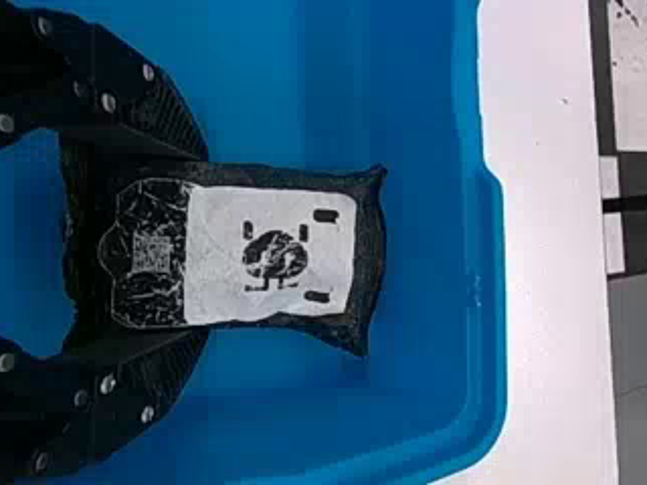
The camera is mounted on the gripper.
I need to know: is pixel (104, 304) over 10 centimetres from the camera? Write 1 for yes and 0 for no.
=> 1
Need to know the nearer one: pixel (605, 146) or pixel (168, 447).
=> Pixel (168, 447).
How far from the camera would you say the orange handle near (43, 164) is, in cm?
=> Orange handle not found.
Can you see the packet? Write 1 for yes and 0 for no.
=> 1
